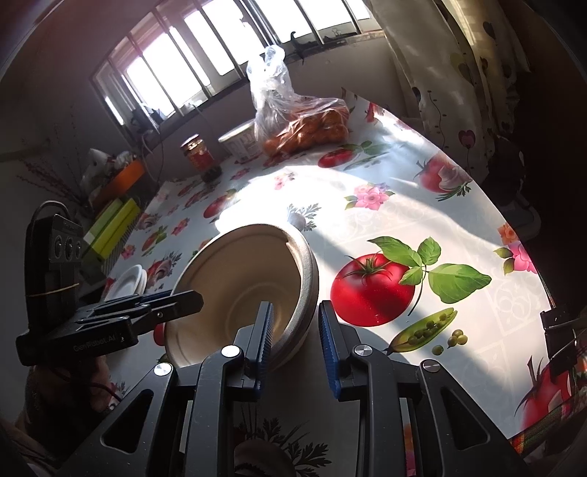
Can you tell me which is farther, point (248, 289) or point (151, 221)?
point (151, 221)

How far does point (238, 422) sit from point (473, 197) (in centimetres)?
29.0

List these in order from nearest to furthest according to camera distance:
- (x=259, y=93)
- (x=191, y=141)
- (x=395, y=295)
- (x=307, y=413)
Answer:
(x=307, y=413) → (x=395, y=295) → (x=259, y=93) → (x=191, y=141)

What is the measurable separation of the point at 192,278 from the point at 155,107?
92.9cm

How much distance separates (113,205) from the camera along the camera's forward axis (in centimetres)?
66.0

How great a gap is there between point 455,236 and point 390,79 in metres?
0.67

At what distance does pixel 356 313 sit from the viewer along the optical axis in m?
0.16

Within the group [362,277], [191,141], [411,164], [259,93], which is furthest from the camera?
[191,141]

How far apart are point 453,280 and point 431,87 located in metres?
0.45

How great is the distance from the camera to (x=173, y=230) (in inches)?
18.47

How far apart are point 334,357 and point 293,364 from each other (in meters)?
0.09

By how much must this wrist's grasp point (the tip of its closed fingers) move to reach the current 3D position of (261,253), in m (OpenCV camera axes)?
(-0.028, -0.033, 0.059)

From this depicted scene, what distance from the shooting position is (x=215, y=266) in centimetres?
19.7

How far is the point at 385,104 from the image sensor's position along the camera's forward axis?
0.59m

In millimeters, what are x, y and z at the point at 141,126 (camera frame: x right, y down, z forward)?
(-656, -533, 704)

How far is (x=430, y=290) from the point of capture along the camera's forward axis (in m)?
0.14

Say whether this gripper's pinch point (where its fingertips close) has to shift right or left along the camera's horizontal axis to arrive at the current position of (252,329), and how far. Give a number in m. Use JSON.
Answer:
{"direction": "left", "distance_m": 0.020}

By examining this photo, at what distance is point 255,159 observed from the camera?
1.783ft

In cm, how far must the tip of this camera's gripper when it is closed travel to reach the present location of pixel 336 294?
6.2

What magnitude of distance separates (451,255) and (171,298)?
8.93 inches

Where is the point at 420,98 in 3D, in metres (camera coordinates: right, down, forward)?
(0.285, -0.338, 0.363)

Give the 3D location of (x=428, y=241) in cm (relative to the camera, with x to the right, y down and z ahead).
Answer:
(11.8, -0.7, 17.2)

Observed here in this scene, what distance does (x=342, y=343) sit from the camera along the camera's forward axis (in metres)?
0.09

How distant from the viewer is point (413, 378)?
0.07 meters

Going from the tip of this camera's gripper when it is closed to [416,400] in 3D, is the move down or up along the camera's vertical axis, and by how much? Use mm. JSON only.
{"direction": "down", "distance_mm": 17}

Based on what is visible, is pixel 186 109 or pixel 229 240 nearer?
pixel 229 240

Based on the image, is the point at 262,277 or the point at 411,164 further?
the point at 411,164
